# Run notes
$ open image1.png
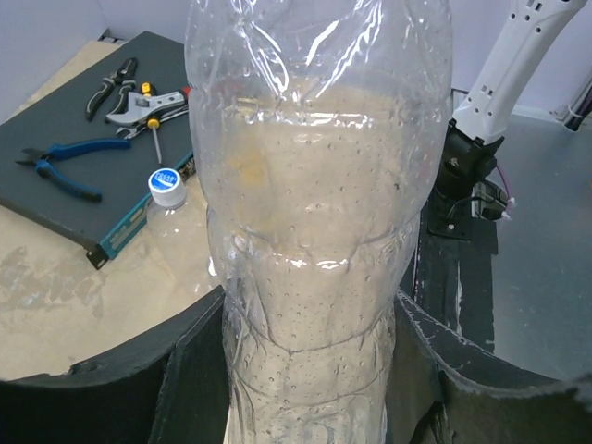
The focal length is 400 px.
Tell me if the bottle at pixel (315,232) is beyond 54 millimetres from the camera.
yes
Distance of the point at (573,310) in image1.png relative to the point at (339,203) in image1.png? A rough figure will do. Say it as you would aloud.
six hundred eighteen millimetres
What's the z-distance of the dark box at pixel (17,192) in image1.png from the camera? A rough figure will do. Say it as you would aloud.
five hundred ninety-one millimetres
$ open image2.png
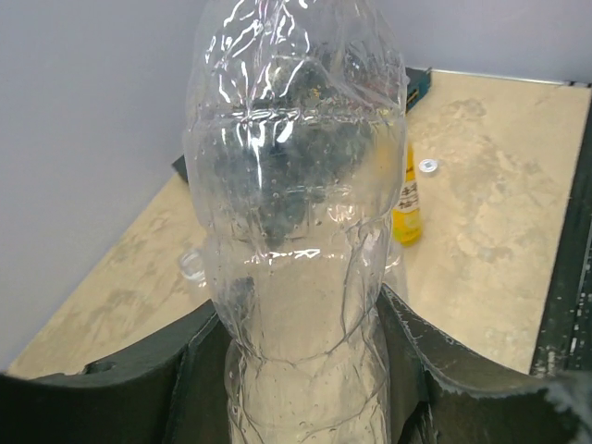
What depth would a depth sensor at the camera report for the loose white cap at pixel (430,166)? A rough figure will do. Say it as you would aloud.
six hundred sixty-three millimetres
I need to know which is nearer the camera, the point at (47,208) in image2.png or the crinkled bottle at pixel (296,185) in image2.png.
the crinkled bottle at pixel (296,185) in image2.png
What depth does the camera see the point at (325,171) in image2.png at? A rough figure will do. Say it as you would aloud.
eighty-eight millimetres
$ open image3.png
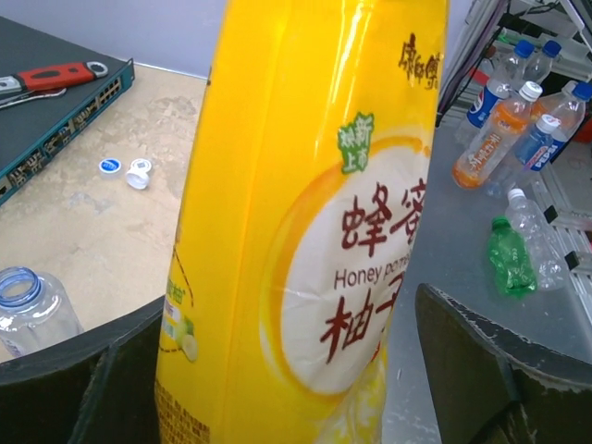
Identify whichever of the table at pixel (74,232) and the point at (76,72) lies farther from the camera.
the point at (76,72)
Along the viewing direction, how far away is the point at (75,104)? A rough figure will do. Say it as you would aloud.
six hundred forty millimetres
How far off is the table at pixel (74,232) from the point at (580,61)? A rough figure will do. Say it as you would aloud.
one thousand three hundred fifty-nine millimetres
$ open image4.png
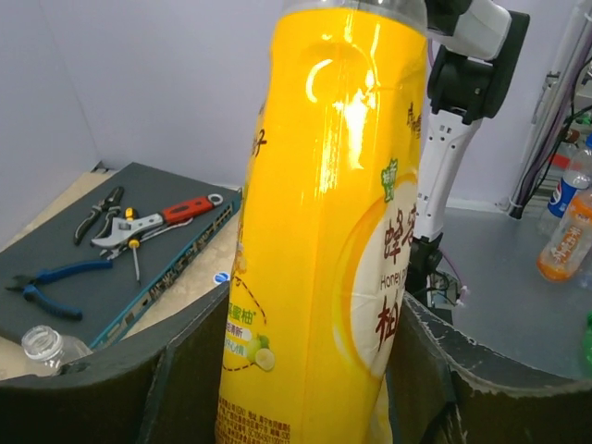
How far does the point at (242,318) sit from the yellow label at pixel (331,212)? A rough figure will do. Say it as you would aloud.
thirty-four millimetres
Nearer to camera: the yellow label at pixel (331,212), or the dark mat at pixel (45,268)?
the yellow label
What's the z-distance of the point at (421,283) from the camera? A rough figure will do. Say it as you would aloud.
six hundred eighty-four millimetres
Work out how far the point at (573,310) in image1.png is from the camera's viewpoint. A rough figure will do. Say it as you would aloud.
five hundred thirty-nine millimetres
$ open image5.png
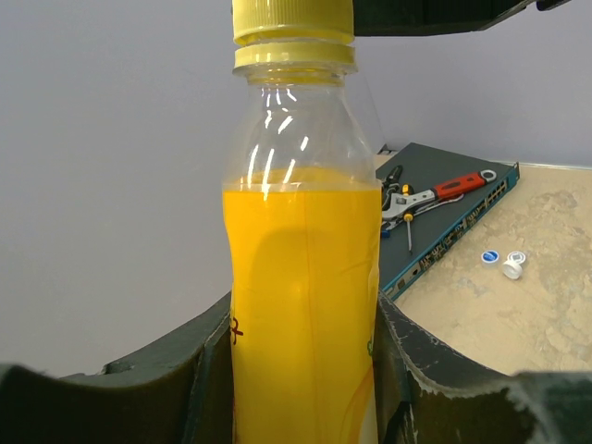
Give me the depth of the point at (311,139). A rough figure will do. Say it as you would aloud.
ninety-five millimetres
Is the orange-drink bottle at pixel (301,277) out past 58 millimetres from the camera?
yes
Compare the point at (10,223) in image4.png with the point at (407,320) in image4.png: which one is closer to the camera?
the point at (407,320) in image4.png
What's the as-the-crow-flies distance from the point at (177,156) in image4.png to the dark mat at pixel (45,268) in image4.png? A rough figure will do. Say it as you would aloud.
four hundred thirteen millimetres
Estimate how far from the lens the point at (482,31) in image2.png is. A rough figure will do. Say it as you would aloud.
seven hundred sixty millimetres
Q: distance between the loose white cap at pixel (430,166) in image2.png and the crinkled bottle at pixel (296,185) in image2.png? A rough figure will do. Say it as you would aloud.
six hundred twenty-six millimetres
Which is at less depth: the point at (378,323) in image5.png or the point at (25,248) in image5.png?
the point at (378,323) in image5.png
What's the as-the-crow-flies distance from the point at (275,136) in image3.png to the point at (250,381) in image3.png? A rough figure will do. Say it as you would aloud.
forty millimetres
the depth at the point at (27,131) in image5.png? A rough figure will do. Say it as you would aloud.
five hundred eighty-six millimetres
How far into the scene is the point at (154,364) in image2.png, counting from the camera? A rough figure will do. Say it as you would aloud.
seventy-six millimetres
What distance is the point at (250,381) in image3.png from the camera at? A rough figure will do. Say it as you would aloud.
sixty-seven millimetres
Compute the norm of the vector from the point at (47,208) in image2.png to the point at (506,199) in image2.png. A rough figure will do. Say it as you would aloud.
seven hundred eighteen millimetres
